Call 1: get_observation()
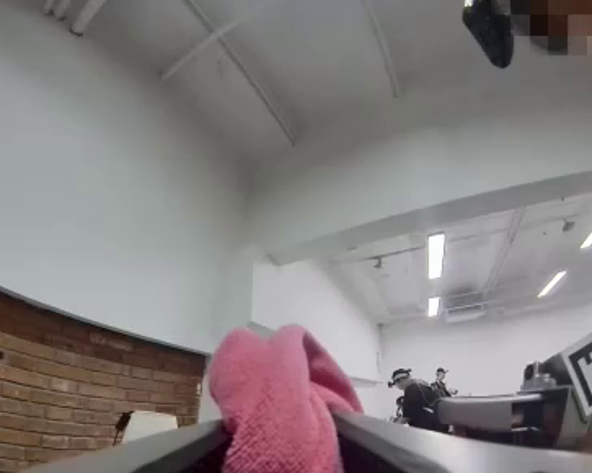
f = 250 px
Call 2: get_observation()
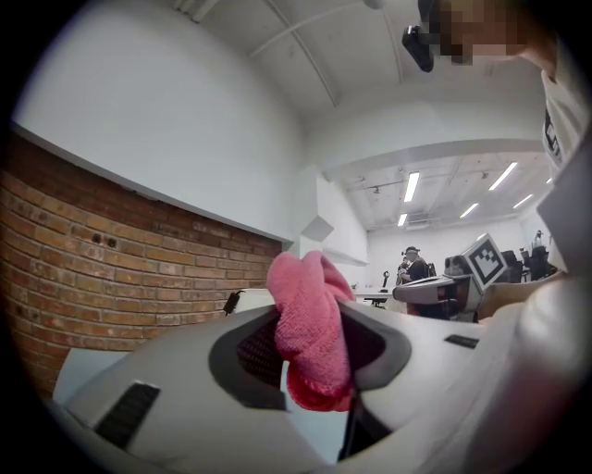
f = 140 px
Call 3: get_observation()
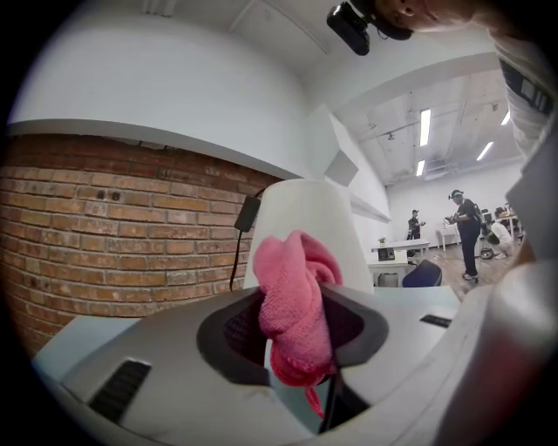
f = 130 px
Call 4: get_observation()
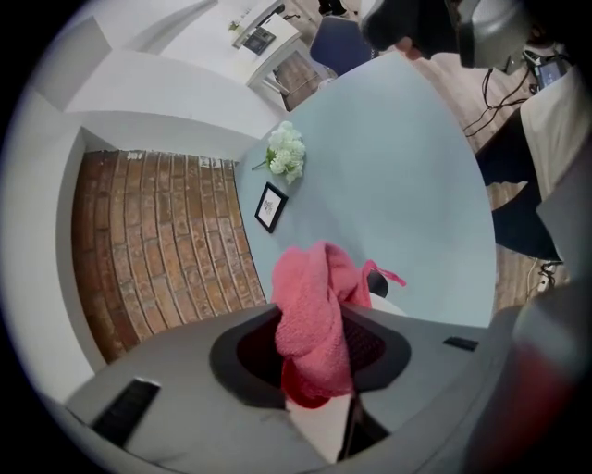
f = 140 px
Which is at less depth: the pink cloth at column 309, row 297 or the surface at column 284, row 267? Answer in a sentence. Comparing how far the pink cloth at column 309, row 297 and the surface at column 284, row 267 are from the camera, the nearer is the pink cloth at column 309, row 297.
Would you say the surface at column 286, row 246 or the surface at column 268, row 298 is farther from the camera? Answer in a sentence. Of the surface at column 286, row 246 and the surface at column 268, row 298, the more distant from the viewpoint is the surface at column 268, row 298.
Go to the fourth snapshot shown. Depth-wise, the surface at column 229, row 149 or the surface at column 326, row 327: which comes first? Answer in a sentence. The surface at column 229, row 149 and the surface at column 326, row 327 differ in depth, and the closer of them is the surface at column 326, row 327.
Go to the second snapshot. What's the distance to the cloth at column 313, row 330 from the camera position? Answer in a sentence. In camera coordinates, the cloth at column 313, row 330 has a depth of 6.8 cm.
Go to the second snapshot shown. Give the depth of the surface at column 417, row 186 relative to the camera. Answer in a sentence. The surface at column 417, row 186 lies at roughly 287.1 cm from the camera.
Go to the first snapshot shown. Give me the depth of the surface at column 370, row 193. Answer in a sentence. The surface at column 370, row 193 lies at roughly 153.4 cm from the camera.
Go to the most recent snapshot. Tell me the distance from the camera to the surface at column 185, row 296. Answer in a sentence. The surface at column 185, row 296 is at a depth of 37.1 cm.
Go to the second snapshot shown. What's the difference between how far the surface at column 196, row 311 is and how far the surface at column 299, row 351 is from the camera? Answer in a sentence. Taking the surface at column 299, row 351 as the reference, the surface at column 196, row 311 is farther away by 47.1 cm.
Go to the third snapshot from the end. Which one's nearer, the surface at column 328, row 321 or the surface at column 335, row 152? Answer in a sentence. Between the surface at column 335, row 152 and the surface at column 328, row 321, the nearer to the camera turns out to be the surface at column 328, row 321.
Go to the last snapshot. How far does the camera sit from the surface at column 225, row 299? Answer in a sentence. The surface at column 225, row 299 sits 47.6 cm from the camera.
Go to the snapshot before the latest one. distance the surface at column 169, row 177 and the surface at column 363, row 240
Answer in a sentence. Measured in 3D, the distance from the surface at column 169, row 177 to the surface at column 363, row 240 is 218.7 cm.
